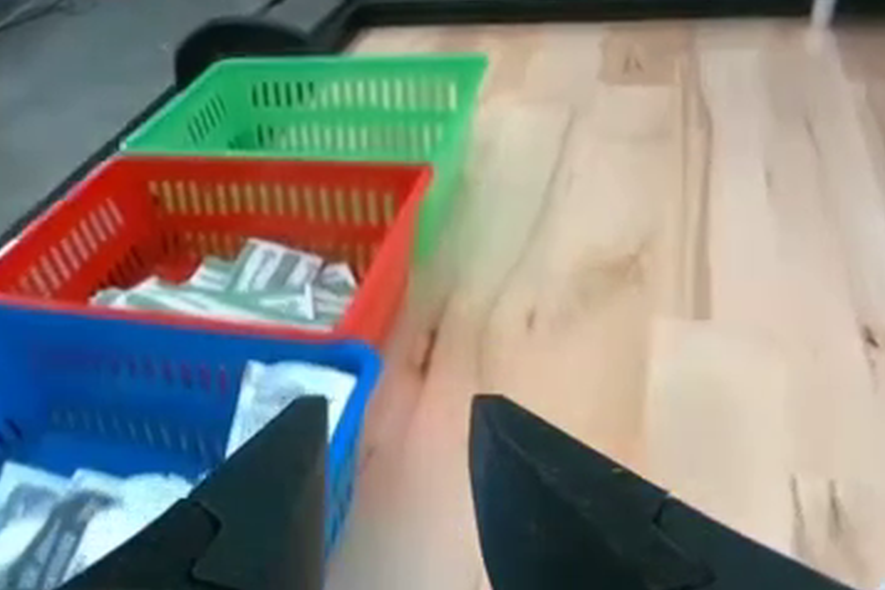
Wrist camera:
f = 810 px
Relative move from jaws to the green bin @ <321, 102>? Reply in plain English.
The fingertips will meet the green bin @ <321, 102> after a gripper-frame move of 0.6 in to the left, 0.2 in up and 14.0 in forward.
